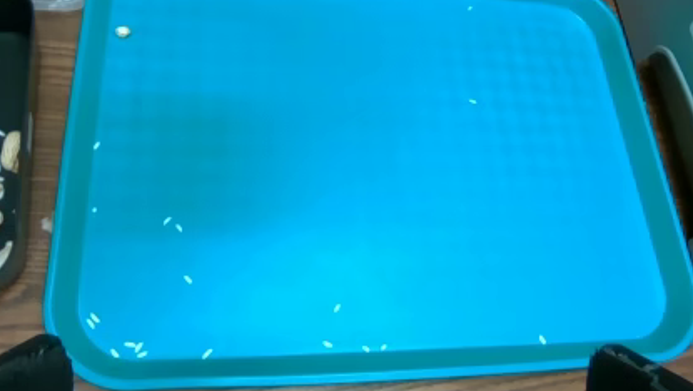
### What is the depth value of the point at (x=416, y=67)?
A. 23.4 cm
B. 13.5 cm
C. 7.8 cm
D. 40.4 cm
D. 40.4 cm

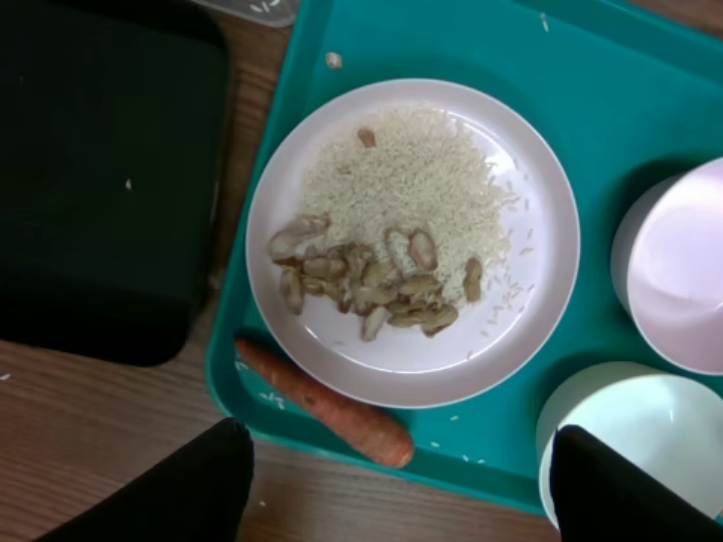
### What is the depth value of the point at (x=485, y=264)?
A. 28.6 cm
B. 17.0 cm
A. 28.6 cm

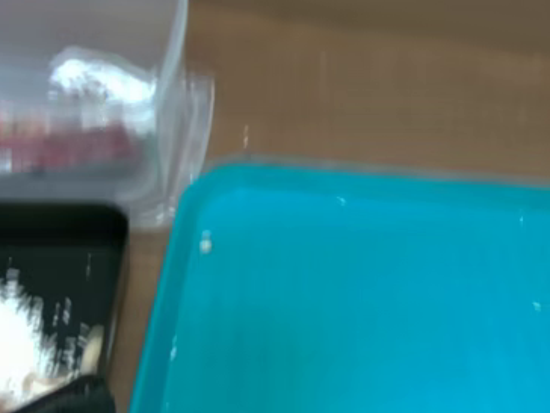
### What is the depth value of the point at (x=324, y=176)?
A. 69.4 cm
B. 41.4 cm
B. 41.4 cm

